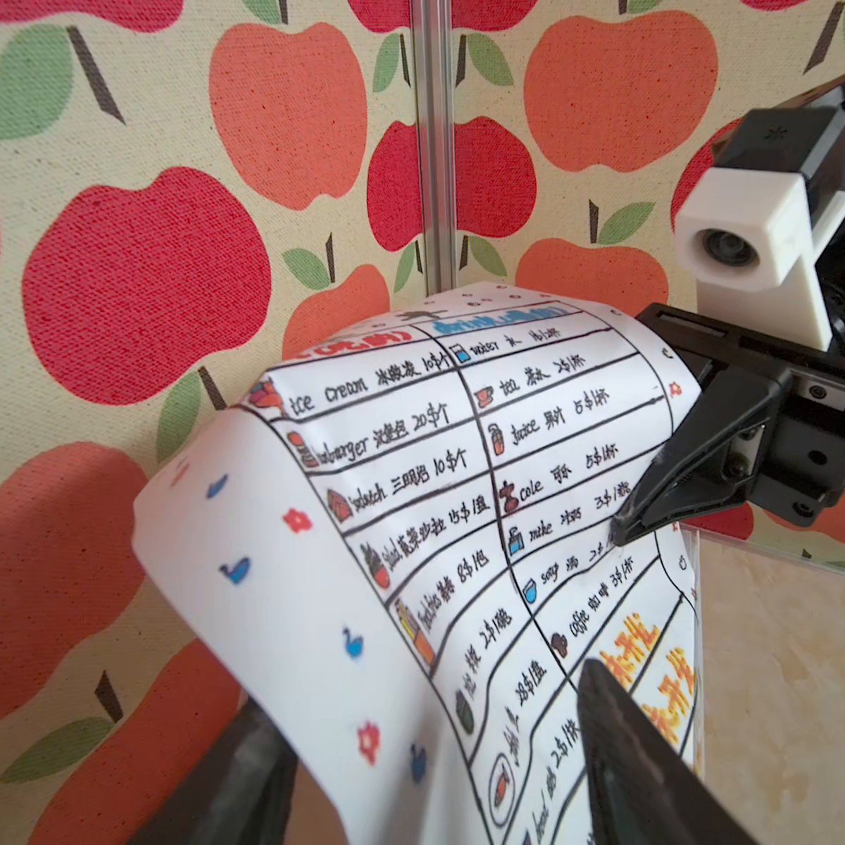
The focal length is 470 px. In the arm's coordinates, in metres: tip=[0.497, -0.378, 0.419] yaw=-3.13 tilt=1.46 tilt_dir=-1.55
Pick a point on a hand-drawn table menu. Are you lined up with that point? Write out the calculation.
Hand-drawn table menu: pixel (373, 532)
Spot straight below the gripper: (450, 751)
Error right in the picture ≈ -0.016 m
Error up in the picture ≈ 0.030 m
Picture right, in the arm's axes = (cos(yaw), sin(yaw)) = (cos(-3.13), sin(-3.13)) = (-1.000, -0.012)
Picture up, in the arm's axes = (-sin(yaw), cos(yaw)) = (0.012, -1.000)
Move = error right · picture right + error up · picture up = -0.016 · (-1.000, -0.012) + 0.030 · (0.012, -1.000) = (0.016, -0.030) m
Target = tip + move = (0.497, -0.378) + (0.016, -0.030) = (0.513, -0.408) m
Length of the move = √(0.016² + (-0.030)²) = 0.034 m
Lined up (within 0.02 m)? 0.034 ≥ 0.02, so no
